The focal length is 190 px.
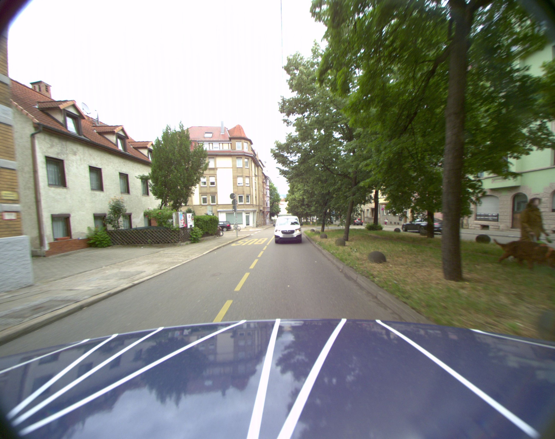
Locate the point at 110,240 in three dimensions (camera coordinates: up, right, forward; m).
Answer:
(-1.20, -10.69, 12.39)

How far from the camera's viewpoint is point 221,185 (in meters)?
34.4

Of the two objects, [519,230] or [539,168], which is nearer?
[519,230]

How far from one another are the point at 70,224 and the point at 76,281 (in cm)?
779

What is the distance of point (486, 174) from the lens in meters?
4.56

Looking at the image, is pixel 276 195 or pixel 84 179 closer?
pixel 84 179

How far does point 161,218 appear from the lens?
40.2ft

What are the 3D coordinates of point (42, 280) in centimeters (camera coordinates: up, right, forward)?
(-189, -759, 627)

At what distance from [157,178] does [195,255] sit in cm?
715

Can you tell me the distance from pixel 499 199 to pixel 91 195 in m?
31.2

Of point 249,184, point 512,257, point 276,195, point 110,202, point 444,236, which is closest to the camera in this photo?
point 444,236

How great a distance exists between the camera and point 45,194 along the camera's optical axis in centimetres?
1006

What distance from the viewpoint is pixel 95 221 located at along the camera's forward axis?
12.9m

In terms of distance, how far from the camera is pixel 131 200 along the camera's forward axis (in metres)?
15.6

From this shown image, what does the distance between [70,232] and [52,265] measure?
351cm

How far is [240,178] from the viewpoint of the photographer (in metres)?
34.9

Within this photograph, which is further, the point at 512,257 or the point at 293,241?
the point at 293,241

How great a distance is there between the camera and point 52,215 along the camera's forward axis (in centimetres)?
1031

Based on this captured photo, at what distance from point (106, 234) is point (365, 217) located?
154 feet

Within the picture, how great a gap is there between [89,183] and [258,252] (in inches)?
466

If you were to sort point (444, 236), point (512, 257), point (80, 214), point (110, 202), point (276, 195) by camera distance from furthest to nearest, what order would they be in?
point (276, 195) → point (110, 202) → point (80, 214) → point (512, 257) → point (444, 236)

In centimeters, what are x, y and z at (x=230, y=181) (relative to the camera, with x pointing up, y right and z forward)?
(705, -857, 3458)

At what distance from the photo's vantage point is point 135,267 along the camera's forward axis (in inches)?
300
